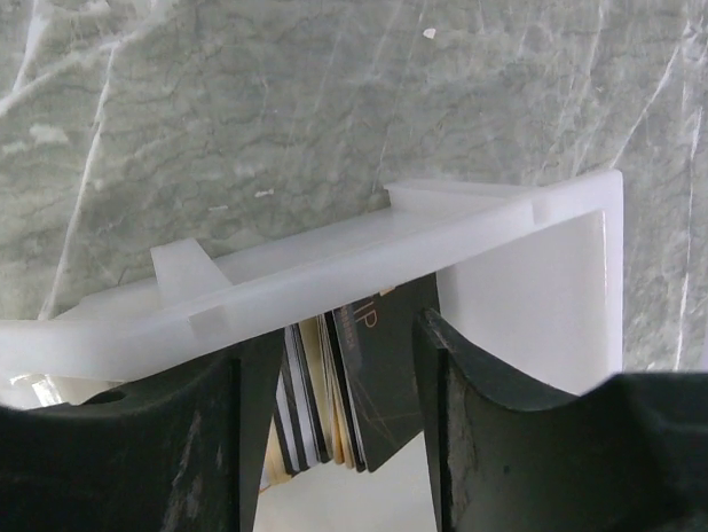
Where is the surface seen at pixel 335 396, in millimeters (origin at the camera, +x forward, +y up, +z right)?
(168, -48, -7)

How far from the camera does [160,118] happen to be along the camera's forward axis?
146 millimetres

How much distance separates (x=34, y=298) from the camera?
5.57 inches

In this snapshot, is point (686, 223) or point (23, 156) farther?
point (686, 223)

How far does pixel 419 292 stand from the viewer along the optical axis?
0.591 ft

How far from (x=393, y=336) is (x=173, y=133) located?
0.346 ft

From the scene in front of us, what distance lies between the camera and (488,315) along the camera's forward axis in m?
0.186

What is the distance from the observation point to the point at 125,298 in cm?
14.1

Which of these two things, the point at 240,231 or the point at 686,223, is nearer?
the point at 240,231

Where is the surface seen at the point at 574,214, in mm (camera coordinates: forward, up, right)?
(132, 15, 66)

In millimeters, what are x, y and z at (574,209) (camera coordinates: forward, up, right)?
(132, 17, 66)

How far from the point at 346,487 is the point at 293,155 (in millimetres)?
152

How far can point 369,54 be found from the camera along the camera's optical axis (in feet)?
0.564

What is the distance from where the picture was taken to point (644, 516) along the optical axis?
0.033 m

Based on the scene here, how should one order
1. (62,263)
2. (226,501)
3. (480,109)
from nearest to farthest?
(226,501)
(62,263)
(480,109)

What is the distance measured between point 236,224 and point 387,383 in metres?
0.082

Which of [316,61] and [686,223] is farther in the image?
[686,223]

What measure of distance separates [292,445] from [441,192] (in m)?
0.109

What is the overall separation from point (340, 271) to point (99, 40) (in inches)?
4.09

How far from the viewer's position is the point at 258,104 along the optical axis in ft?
0.519

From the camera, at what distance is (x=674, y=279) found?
0.298 metres

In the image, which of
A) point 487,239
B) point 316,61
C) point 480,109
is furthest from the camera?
point 480,109

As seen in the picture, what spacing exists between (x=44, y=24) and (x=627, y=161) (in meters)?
0.274
